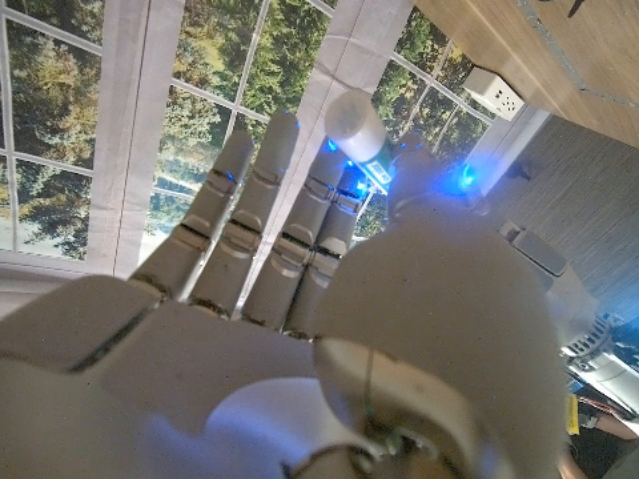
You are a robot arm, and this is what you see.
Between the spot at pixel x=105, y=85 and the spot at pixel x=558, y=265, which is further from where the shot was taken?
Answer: Between the spot at pixel x=105, y=85 and the spot at pixel x=558, y=265, the one that lies farther from the camera is the spot at pixel x=105, y=85.
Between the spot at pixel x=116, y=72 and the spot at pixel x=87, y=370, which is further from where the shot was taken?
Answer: Between the spot at pixel x=116, y=72 and the spot at pixel x=87, y=370, the one that lies farther from the camera is the spot at pixel x=116, y=72.
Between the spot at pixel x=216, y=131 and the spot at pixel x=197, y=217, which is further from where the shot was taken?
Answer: Between the spot at pixel x=216, y=131 and the spot at pixel x=197, y=217, the one that lies farther from the camera is the spot at pixel x=216, y=131.
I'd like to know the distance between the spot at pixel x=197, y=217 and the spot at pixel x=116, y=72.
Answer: Measured in 3D, the distance from the spot at pixel x=197, y=217 to the spot at pixel x=116, y=72 is 506 millimetres.
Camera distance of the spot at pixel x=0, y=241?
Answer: The distance between the camera and the spot at pixel x=0, y=241 comes out to 523 millimetres.
